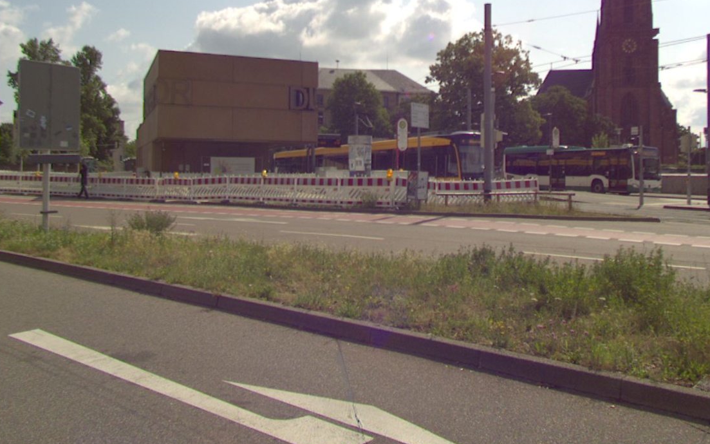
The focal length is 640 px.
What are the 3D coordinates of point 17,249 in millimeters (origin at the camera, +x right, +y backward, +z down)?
(-5338, -10425, 406)

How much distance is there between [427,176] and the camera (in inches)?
813

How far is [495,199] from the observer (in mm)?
25150

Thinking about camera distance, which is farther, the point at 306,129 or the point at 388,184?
the point at 306,129

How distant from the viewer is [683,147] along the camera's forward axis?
29.7 m

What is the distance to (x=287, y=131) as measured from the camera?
37108 millimetres

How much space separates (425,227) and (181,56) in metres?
23.6

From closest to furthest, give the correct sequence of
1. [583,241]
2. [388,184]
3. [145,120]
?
1. [583,241]
2. [388,184]
3. [145,120]

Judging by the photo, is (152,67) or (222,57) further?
(152,67)

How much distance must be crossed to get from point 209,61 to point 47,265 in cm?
2813

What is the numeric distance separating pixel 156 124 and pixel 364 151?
12605 millimetres

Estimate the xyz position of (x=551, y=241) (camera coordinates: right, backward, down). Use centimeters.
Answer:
(403, -1319, 38)

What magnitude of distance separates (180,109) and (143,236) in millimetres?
24838

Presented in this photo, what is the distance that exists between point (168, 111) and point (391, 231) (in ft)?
76.8

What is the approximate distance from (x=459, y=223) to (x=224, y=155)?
25202 mm

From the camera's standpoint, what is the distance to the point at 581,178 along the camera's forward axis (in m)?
40.1

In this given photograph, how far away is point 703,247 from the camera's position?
12240 mm

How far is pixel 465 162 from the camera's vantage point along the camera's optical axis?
3208cm

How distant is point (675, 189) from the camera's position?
43803 millimetres

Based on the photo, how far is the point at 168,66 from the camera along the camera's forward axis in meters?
34.4

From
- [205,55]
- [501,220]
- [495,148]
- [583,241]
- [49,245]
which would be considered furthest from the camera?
[205,55]

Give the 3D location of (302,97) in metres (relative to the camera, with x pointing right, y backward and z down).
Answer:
(-3.07, -37.34, -7.11)

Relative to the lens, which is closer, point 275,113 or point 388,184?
point 388,184
